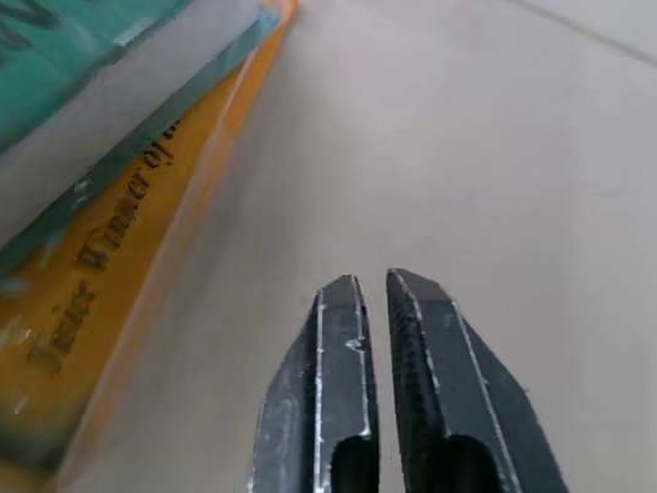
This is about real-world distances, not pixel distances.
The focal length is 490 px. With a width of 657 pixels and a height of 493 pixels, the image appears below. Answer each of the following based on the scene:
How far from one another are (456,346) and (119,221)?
84mm

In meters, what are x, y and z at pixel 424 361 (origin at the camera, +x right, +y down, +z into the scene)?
(0.013, 0.016, 0.069)

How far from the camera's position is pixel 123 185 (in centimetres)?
11.9

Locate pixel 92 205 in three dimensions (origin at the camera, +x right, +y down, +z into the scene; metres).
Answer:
(-0.056, -0.010, 0.115)

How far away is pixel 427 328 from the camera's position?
7.3cm

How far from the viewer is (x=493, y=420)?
0.062m

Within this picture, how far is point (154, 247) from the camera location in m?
0.117

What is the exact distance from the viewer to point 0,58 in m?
0.083

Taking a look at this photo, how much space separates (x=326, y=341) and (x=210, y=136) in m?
0.080

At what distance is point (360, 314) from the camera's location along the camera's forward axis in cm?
7.9

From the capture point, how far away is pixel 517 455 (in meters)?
0.059

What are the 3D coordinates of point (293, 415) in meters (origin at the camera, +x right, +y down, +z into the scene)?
(-0.005, 0.022, 0.064)

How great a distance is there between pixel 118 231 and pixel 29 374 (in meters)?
0.036

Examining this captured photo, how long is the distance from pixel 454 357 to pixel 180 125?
0.095m

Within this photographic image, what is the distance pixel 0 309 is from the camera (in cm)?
10.1

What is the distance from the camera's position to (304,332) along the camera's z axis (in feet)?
0.254

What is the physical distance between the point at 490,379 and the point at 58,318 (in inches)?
3.49
